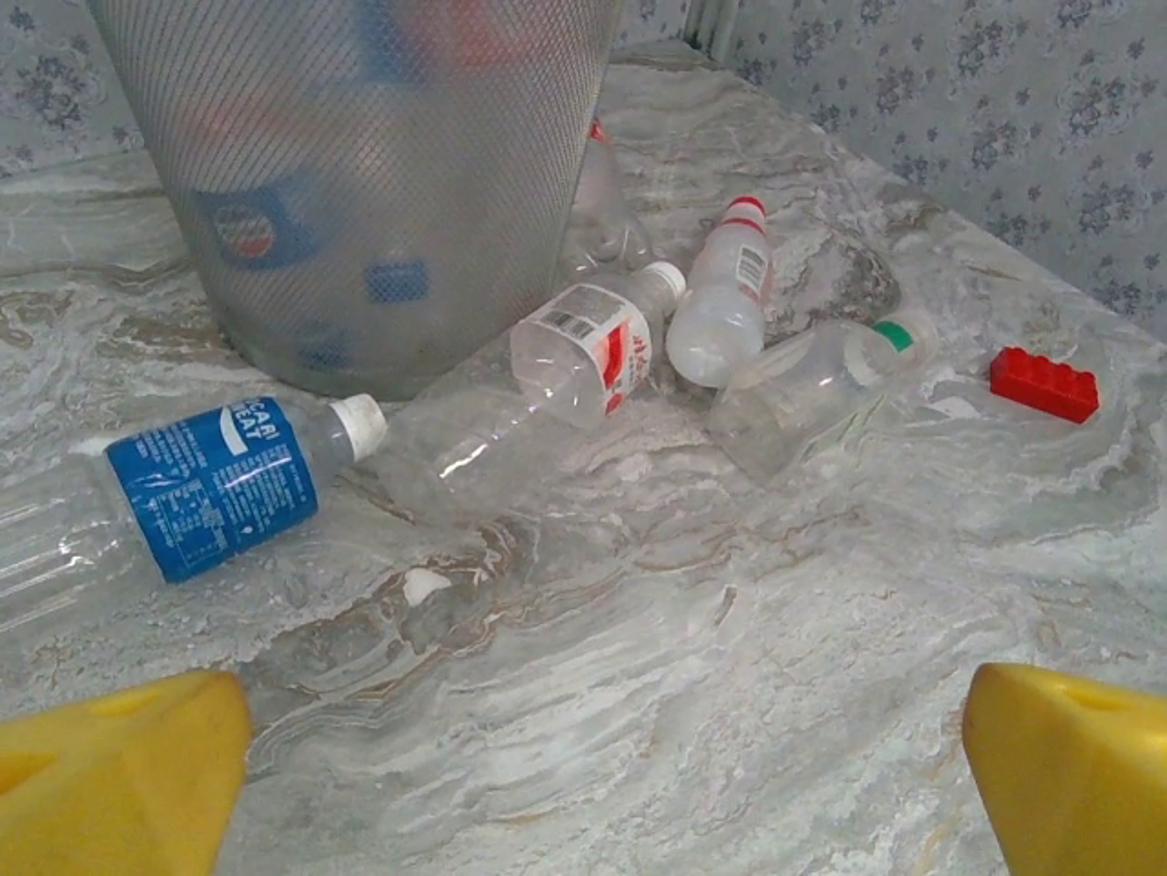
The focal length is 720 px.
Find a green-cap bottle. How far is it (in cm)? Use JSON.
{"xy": [808, 385], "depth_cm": 37.9}
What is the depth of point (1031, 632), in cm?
37.4
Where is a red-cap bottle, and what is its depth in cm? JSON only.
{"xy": [715, 322], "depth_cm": 40.1}
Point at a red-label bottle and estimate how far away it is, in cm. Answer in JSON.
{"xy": [557, 365], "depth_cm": 36.2}
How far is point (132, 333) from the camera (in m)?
0.409
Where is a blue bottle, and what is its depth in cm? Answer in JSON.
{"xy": [183, 493], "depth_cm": 28.8}
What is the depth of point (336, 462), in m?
0.338
